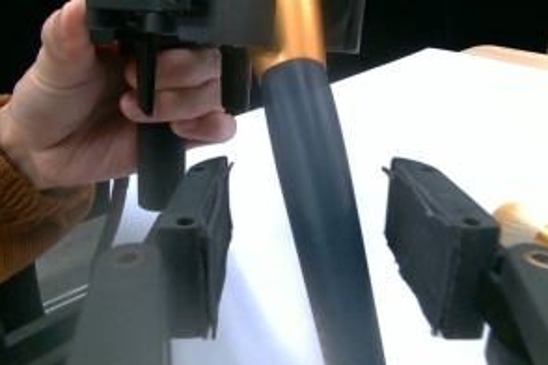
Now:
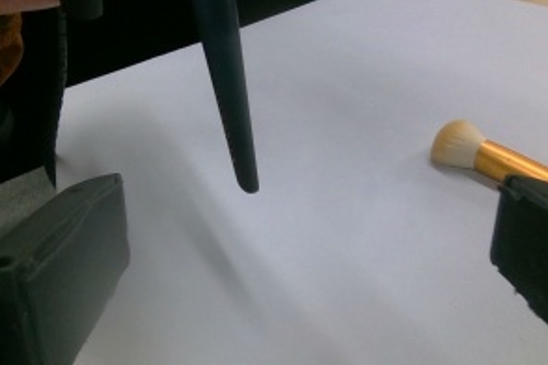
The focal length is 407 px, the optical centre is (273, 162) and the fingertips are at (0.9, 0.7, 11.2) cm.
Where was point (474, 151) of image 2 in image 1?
[533, 236]
